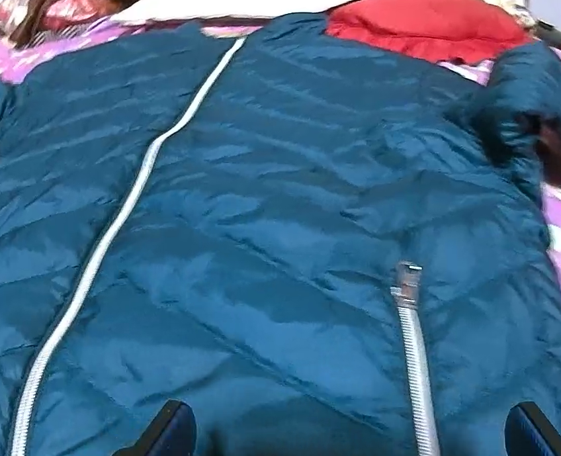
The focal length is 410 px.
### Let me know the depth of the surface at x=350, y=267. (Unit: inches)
7.9 in

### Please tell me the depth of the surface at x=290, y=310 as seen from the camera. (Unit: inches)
7.1 in

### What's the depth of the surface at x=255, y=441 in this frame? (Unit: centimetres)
13.8 cm

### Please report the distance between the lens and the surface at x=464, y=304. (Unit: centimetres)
18.7 cm

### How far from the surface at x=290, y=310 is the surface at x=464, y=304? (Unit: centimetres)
8.8 cm

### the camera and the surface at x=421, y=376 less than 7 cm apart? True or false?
false

